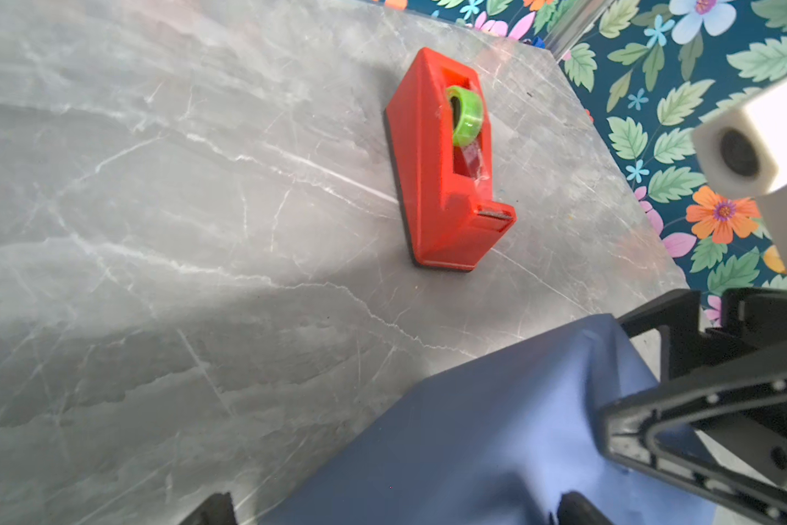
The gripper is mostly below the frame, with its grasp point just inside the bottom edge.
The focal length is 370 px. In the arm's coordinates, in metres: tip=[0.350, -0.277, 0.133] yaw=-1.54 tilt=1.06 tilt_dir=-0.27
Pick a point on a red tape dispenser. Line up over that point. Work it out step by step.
Red tape dispenser: pixel (441, 170)
Where the gripper would land: (284, 524)
Gap right in the image ≈ 0.068 m
Gap up in the image ≈ 0.210 m
Image right, in the arm's axes = (cos(yaw), sin(yaw)) = (cos(-1.54), sin(-1.54)) = (0.031, -1.000)
Image up, in the arm's axes = (-sin(yaw), cos(yaw)) = (1.000, 0.031)
Move = gap right × image right + gap up × image up = 0.068 × (0.031, -1.000) + 0.210 × (1.000, 0.031) = (0.212, -0.061) m
Goal = tip + move = (0.350, -0.277) + (0.212, -0.061) = (0.562, -0.338) m
Distance to move = √(0.212² + (-0.061)²) = 0.221 m
Lined up to begin with (within 0.02 m)? 0.221 ≥ 0.02, so no
